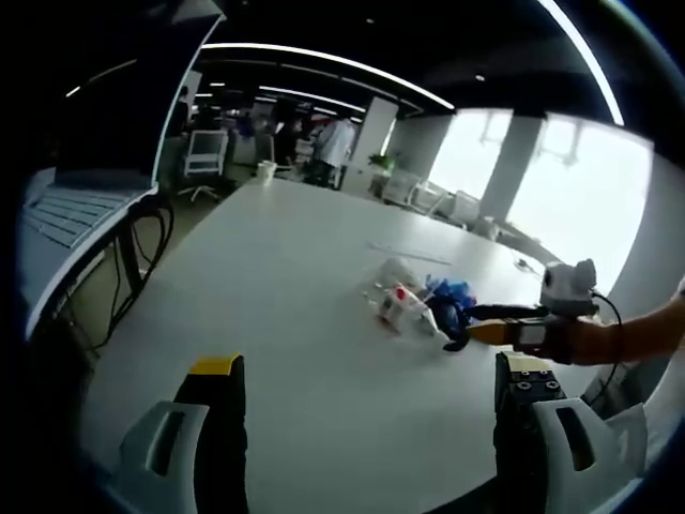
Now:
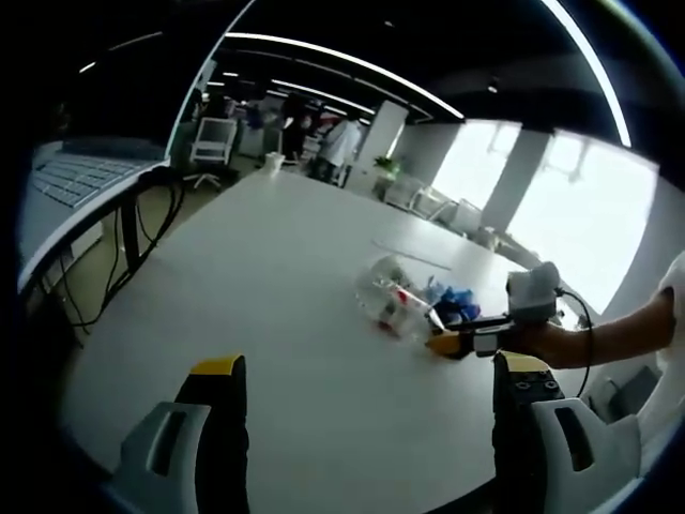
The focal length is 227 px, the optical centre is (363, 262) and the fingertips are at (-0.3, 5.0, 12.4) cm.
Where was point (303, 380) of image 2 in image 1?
[304, 384]
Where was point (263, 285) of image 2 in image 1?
[262, 296]
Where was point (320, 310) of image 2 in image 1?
[321, 316]
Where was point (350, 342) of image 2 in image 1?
[352, 346]
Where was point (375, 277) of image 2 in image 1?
[378, 280]
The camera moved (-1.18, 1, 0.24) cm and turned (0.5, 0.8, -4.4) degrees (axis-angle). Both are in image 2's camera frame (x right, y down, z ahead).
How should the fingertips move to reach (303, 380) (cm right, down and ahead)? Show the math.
Same point in image 1: (304, 384)
Lens distortion: too large to triangulate
Depth ≈ 20.7 cm
Right of the camera ≈ -6.3 cm
Down from the camera ≈ 12.2 cm
From the fingertips = (right, down, depth) - fingertips = (-6.3, 12.2, 20.7) - (-0.3, 5.0, 12.4) = (-6.0, 7.2, 8.3) cm
Between the fingers? no
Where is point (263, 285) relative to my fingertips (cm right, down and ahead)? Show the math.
Same point in image 1: (262, 296)
Lens distortion: small
Corrected for the turn = (262, 296) rotated by (-0.5, -0.8, 4.4) degrees = (256, 290)
Disparity in x = 256 - 263 = -7 px, too small to triangulate
Depth ≈ 30.4 cm
Right of the camera ≈ -14.4 cm
Down from the camera ≈ 3.3 cm
From the fingertips = (right, down, depth) - fingertips = (-14.4, 3.3, 30.4) - (-0.3, 5.0, 12.4) = (-14.1, -1.7, 18.0) cm
Between the fingers? no
